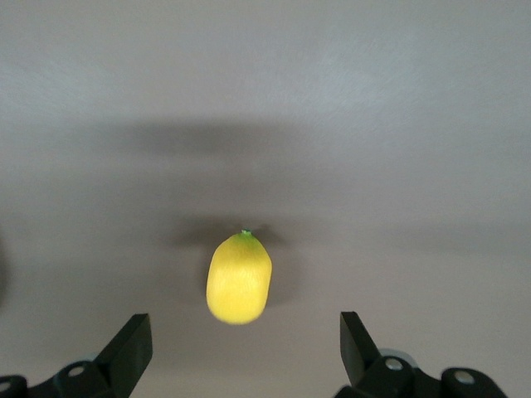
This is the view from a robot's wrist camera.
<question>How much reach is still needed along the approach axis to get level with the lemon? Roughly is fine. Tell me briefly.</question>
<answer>Close to 11 cm.</answer>
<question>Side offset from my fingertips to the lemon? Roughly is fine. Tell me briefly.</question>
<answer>Just about 1 cm left.</answer>
